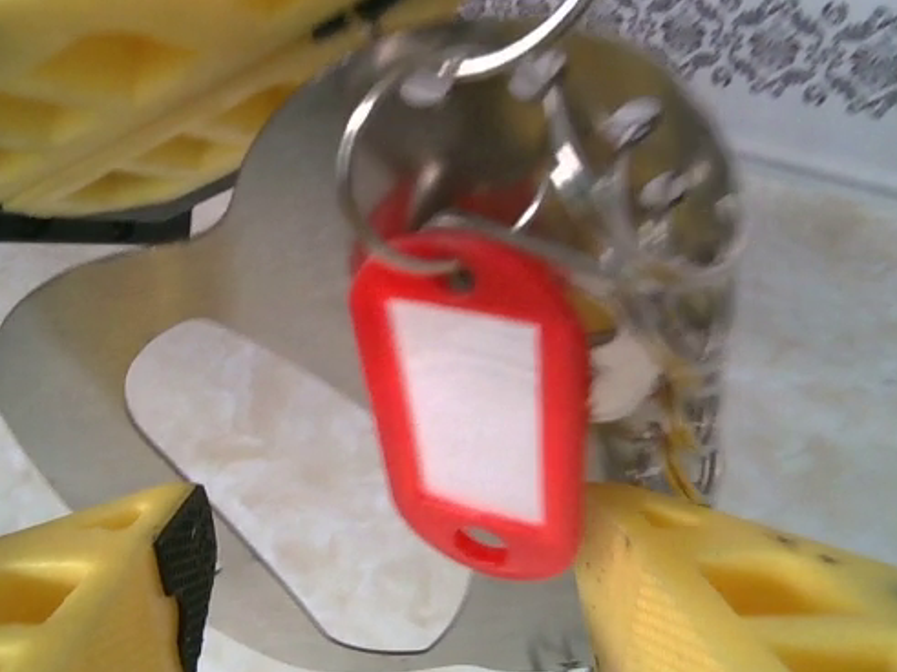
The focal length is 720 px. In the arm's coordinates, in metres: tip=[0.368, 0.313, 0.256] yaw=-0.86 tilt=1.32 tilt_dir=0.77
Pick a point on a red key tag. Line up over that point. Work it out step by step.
Red key tag: pixel (474, 355)
Where the gripper would land: (392, 520)
Offset right in the picture ~ 0.015 m
Offset up in the picture ~ -0.005 m (measured in the arm's xy plane; from this camera angle, the point appears above the landing spot)
Picture right, in the arm's axes = (cos(yaw), sin(yaw)) = (cos(-0.86), sin(-0.86)) = (0.652, -0.758)
Picture up, in the arm's axes = (-sin(yaw), cos(yaw)) = (0.758, 0.652)
Move = offset right * picture right + offset up * picture up = 0.015 * (0.652, -0.758) + (-0.005) * (0.758, 0.652) = (0.006, -0.015) m
Target = tip + move = (0.368, 0.313) + (0.006, -0.015) = (0.374, 0.298) m
Length of the move = sqrt(0.006**2 + (-0.015)**2) = 0.016 m
Lined up before moving (within 0.02 m)? 0.016 < 0.02, so yes
